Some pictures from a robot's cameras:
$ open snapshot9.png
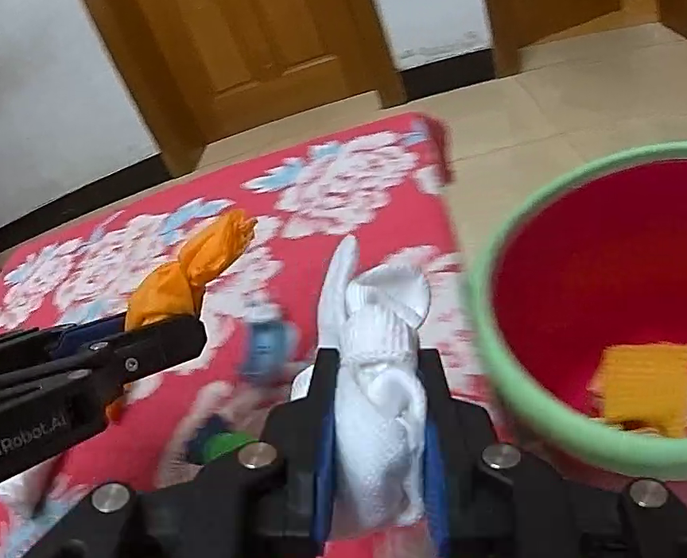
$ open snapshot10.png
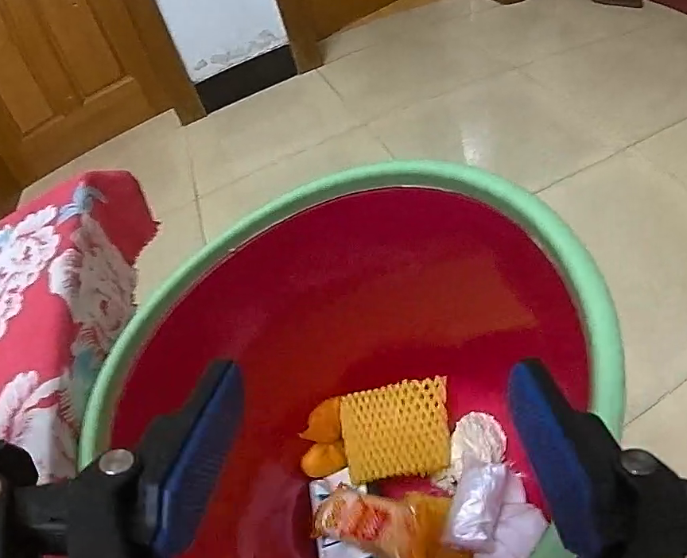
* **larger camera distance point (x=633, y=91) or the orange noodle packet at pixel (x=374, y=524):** point (x=633, y=91)
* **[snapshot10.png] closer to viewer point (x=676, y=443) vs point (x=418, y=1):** point (x=676, y=443)
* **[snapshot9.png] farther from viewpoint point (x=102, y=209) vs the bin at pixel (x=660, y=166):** point (x=102, y=209)
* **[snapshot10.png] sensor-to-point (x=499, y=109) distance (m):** 1.18
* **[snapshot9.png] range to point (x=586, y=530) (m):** 0.06
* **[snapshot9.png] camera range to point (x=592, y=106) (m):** 1.31
